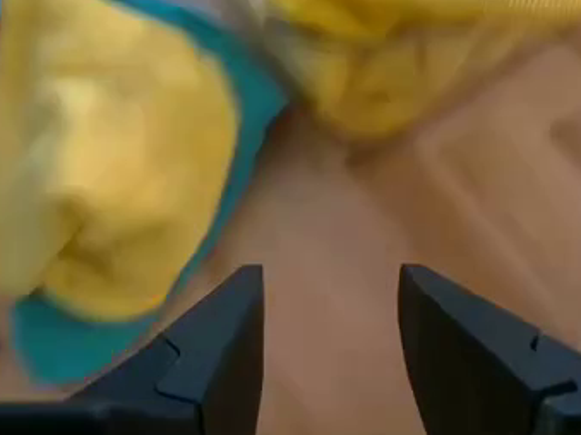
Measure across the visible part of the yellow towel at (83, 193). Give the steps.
Physical size ≈ 14.1 cm
Edges: (54, 301), (134, 12)
Size in the image = √((134 − 54)² + (301 − 12)²) = 300 px
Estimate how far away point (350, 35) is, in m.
0.243
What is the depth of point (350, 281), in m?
0.260
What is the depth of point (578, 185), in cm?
26.2
